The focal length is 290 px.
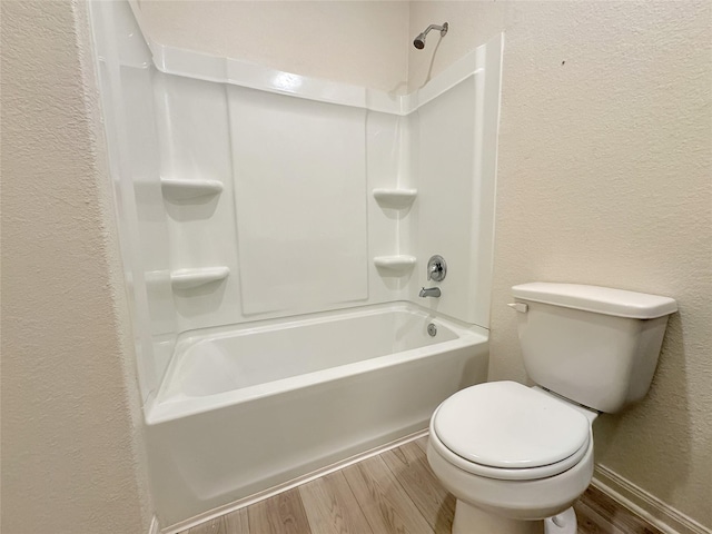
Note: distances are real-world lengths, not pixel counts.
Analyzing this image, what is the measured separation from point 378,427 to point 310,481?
0.31 metres

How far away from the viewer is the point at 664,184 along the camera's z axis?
815mm

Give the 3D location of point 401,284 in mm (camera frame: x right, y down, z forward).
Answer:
(302, 115, 1939)

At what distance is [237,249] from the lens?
4.95 ft

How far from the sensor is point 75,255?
0.60 meters

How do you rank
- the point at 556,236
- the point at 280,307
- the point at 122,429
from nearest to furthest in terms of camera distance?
the point at 122,429 < the point at 556,236 < the point at 280,307

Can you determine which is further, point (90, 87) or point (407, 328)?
point (407, 328)

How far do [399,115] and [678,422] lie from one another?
1.82 meters

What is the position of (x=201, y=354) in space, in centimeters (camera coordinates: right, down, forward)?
(-72, 41, 134)

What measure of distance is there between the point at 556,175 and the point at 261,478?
1508mm

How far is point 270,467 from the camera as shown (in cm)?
100

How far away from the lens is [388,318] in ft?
6.10

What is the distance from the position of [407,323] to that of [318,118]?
131 cm

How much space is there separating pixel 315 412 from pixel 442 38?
6.22 feet

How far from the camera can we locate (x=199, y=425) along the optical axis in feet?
2.85

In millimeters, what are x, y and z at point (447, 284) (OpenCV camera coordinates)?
(501, 94, 1582)

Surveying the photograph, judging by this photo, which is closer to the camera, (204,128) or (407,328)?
(204,128)

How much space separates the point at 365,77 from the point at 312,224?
968mm

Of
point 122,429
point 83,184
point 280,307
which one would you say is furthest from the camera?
point 280,307

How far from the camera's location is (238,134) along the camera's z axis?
56.8 inches

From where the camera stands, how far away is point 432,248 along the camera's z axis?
1685 millimetres

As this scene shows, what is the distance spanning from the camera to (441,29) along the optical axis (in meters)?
1.48

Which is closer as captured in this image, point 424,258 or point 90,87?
point 90,87
